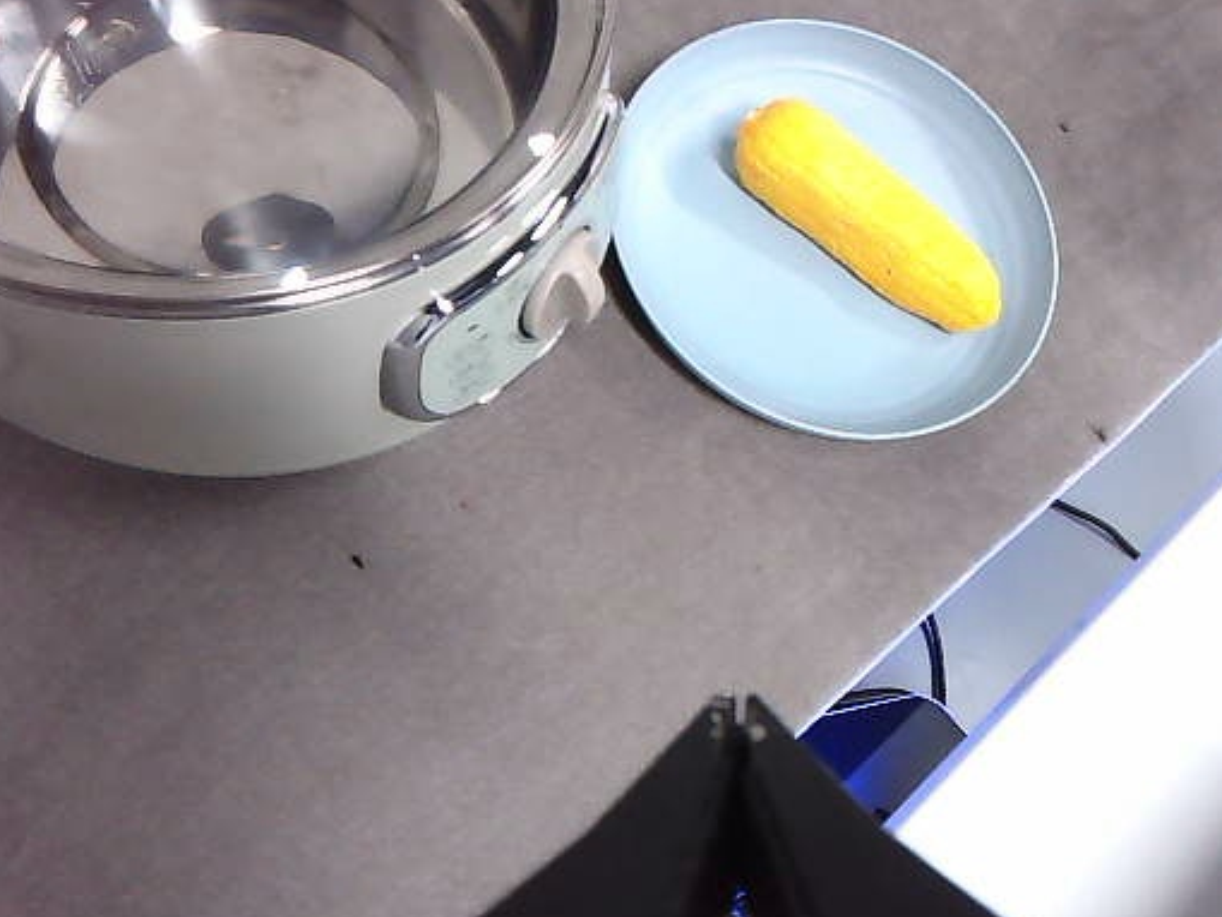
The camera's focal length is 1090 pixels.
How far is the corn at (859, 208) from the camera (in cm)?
45.4
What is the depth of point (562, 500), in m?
0.41
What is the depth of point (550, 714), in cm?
38.7
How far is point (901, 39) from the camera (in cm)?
52.3
